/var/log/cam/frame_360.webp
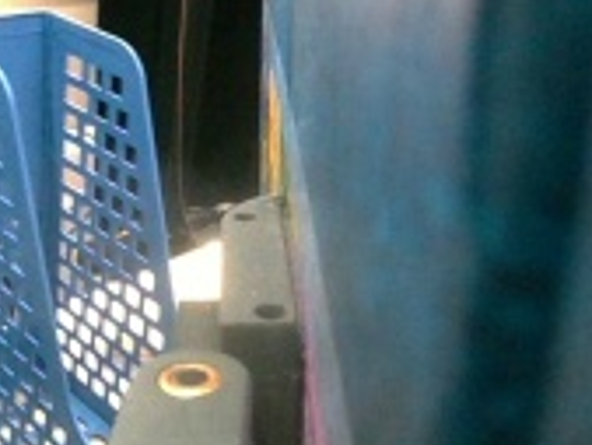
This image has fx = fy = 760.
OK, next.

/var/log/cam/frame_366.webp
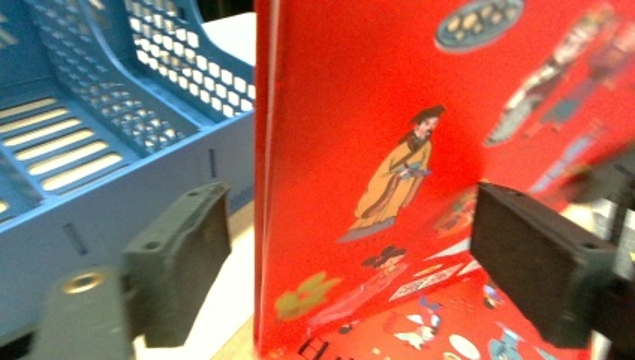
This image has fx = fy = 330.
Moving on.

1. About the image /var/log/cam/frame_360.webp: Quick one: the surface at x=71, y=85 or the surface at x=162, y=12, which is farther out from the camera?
the surface at x=162, y=12
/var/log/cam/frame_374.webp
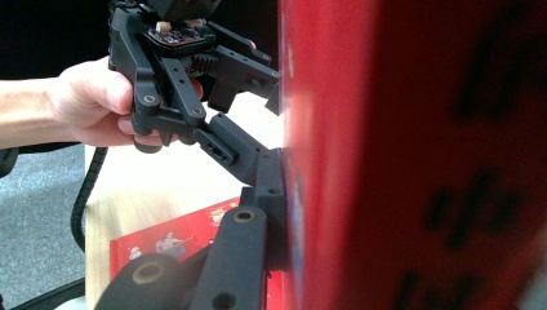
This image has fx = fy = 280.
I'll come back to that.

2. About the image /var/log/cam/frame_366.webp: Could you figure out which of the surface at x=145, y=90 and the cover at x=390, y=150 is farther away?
the surface at x=145, y=90
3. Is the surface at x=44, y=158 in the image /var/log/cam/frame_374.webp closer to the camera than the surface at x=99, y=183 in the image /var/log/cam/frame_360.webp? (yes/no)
no
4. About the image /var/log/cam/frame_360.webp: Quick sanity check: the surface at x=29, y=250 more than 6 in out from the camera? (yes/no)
yes
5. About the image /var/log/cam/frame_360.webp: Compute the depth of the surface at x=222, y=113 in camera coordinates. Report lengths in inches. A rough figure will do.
about 74 in
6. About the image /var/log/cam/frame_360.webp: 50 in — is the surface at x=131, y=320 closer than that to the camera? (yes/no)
yes
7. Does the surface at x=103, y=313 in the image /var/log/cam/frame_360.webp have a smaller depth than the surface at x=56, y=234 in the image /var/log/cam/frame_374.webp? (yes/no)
yes
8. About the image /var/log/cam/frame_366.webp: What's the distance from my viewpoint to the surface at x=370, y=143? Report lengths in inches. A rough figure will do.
about 3 in
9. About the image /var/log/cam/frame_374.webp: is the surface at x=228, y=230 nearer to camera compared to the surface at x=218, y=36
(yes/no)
yes
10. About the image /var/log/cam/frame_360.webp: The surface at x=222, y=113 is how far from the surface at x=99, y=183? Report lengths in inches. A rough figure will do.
about 57 in
